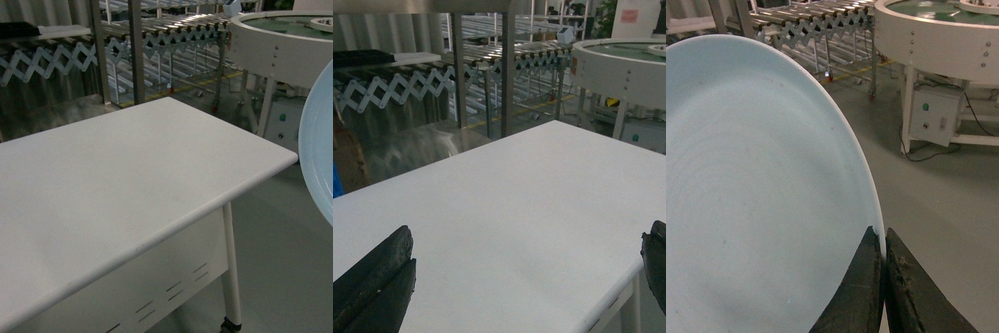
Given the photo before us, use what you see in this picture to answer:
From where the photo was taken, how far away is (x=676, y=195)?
0.499ft

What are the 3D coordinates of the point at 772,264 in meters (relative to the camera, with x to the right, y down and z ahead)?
(-0.027, 0.044, 0.125)

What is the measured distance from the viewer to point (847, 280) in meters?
0.072

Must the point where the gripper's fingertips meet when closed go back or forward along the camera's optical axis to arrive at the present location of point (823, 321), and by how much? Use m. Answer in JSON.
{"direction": "back", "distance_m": 0.039}

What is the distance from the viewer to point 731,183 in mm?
138

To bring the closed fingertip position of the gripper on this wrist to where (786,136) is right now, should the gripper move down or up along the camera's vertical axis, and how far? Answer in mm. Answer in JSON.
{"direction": "up", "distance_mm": 38}

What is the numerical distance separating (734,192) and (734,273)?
0.125ft

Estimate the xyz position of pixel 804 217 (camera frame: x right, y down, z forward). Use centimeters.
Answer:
(-1.2, 2.2, 12.1)

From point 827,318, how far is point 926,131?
1.706m

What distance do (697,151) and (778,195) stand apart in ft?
0.176

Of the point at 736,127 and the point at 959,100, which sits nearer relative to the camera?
the point at 736,127

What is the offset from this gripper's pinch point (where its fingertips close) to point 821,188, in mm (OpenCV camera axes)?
(-21, -16, 14)

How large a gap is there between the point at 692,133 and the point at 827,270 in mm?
100

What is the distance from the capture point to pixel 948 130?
1.574 meters

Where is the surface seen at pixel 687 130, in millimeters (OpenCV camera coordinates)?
(-75, -19, 150)

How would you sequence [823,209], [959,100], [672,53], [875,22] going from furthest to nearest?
[875,22]
[959,100]
[672,53]
[823,209]

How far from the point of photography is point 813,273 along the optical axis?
0.381 ft

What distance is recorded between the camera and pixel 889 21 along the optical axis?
5.076ft

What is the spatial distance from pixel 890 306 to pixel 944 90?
64.18 inches

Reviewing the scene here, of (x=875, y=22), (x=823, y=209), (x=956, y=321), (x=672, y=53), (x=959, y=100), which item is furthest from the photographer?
(x=875, y=22)

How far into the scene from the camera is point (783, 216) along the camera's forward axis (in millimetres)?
125

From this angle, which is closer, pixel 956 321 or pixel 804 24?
pixel 956 321

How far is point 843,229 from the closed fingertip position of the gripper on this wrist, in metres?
0.013

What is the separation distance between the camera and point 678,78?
0.143 meters

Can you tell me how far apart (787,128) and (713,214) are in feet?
0.194

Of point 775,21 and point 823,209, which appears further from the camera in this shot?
point 775,21

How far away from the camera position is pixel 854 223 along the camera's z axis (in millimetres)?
101
